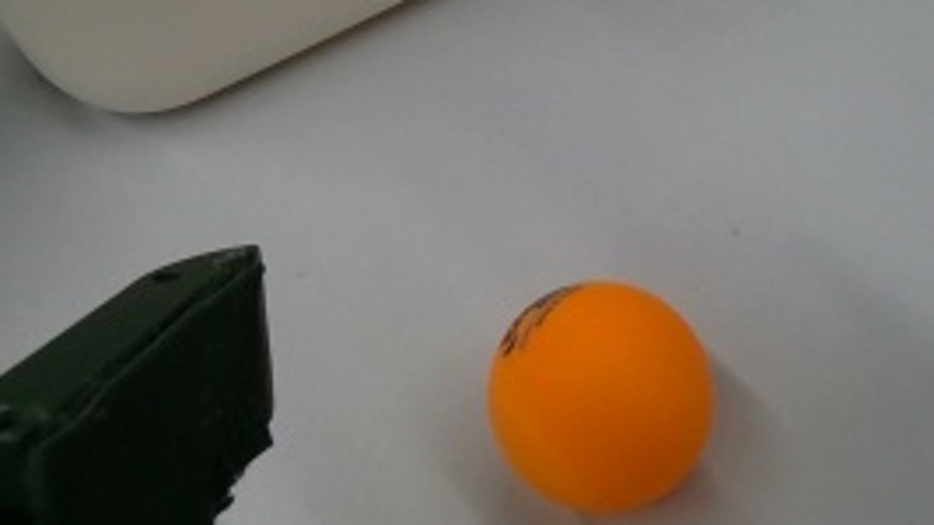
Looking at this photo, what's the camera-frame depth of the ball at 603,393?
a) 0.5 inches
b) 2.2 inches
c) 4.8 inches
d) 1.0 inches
c) 4.8 inches

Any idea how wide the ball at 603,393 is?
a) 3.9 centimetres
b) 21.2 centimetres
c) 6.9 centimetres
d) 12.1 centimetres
a) 3.9 centimetres

